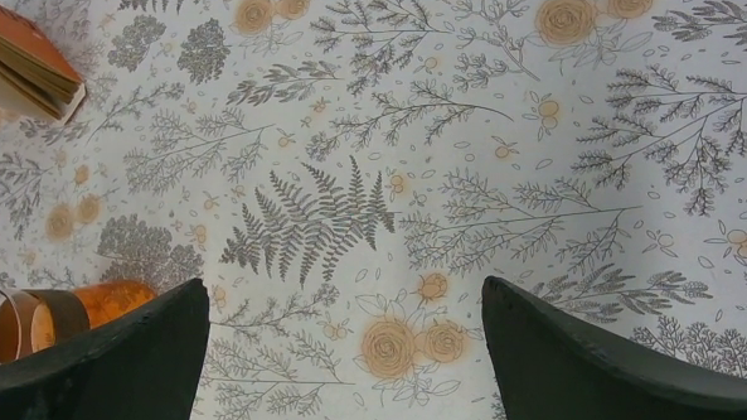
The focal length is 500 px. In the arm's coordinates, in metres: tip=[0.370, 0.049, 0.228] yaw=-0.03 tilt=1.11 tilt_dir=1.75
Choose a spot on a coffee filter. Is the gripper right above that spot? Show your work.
Coffee filter: pixel (33, 317)
Spot straight below the gripper: (463, 311)
Gap right in the image ≈ -0.272 m
Gap up in the image ≈ -0.003 m
Image right, in the arm's axes = (cos(yaw), sin(yaw)) = (cos(-0.03), sin(-0.03)) = (1.000, -0.030)
Image up, in the arm's axes = (-sin(yaw), cos(yaw)) = (0.030, 1.000)
Move = gap right × image right + gap up × image up = -0.272 × (1.000, -0.030) + (-0.003) × (0.030, 1.000) = (-0.272, 0.005) m
Goal = tip + move = (0.370, 0.049) + (-0.272, 0.005) = (0.098, 0.054) m
Distance to move = √((-0.272)² + 0.005²) = 0.272 m
Lined up (within 0.02 m)? 0.272 ≥ 0.02, so no
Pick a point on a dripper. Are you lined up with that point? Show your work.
Dripper: pixel (61, 314)
Spot straight below the gripper: (463, 311)
Gap right in the image ≈ -0.268 m
Gap up in the image ≈ -0.001 m
Image right, in the arm's axes = (cos(yaw), sin(yaw)) = (cos(-0.03), sin(-0.03)) = (1.000, -0.030)
Image up, in the arm's axes = (-sin(yaw), cos(yaw)) = (0.030, 1.000)
Move = gap right × image right + gap up × image up = -0.268 × (1.000, -0.030) + (-0.001) × (0.030, 1.000) = (-0.268, 0.007) m
Goal = tip + move = (0.370, 0.049) + (-0.268, 0.007) = (0.102, 0.056) m
Distance to move = √((-0.268)² + 0.007²) = 0.268 m
Lined up (within 0.02 m)? 0.268 ≥ 0.02, so no
